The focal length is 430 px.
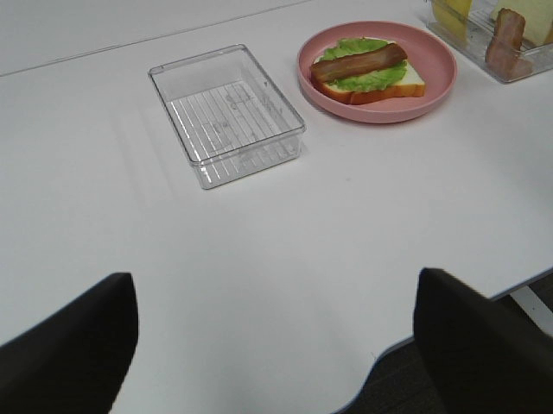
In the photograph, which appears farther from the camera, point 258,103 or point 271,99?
point 258,103

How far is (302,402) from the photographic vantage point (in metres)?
0.330

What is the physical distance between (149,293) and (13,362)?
33.3 cm

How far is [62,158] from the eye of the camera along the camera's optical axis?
0.513 metres

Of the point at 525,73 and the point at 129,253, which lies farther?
the point at 525,73

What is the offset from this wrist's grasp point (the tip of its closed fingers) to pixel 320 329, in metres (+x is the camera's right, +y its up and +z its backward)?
(0.039, -0.090, -0.245)

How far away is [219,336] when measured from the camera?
36.5 cm

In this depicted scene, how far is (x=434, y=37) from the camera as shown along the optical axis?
0.596 metres

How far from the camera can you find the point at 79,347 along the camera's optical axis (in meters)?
0.088

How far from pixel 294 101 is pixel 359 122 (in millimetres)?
92

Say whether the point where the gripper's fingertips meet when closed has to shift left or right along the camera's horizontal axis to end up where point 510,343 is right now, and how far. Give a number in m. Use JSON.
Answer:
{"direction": "right", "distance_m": 0.044}

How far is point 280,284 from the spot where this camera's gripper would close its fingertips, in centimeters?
28.1

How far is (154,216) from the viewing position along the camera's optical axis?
1.482 ft

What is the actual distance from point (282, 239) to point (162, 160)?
0.597ft

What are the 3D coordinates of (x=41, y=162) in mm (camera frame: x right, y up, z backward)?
(-276, 30, -509)

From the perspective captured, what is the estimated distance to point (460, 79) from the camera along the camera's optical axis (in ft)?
1.938

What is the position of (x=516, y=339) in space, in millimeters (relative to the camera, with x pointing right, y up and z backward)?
(46, -29, -81)

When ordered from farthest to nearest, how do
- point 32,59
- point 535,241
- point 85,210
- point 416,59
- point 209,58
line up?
1. point 32,59
2. point 416,59
3. point 209,58
4. point 85,210
5. point 535,241

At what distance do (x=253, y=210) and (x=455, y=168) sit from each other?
0.233 m

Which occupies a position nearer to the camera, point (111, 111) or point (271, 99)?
point (271, 99)

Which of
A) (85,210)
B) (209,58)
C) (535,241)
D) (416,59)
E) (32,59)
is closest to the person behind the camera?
(535,241)

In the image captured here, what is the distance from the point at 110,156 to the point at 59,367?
466 mm

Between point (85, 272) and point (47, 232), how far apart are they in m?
0.071

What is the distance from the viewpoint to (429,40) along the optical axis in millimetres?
600

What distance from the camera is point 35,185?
0.485m

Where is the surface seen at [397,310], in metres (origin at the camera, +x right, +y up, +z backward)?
(0.108, -0.107, -0.376)

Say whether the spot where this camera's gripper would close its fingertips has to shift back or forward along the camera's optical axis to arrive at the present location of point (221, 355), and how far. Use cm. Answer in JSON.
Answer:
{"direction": "forward", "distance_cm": 23.4}
